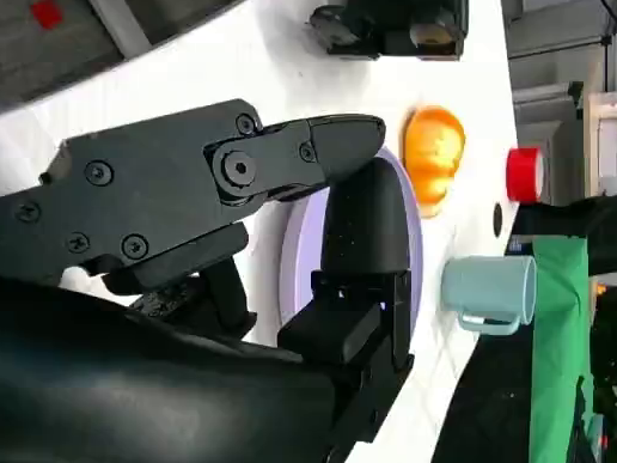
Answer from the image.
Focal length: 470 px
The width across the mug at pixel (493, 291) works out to 11.0 centimetres.
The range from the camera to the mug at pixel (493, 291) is 52.0 centimetres.
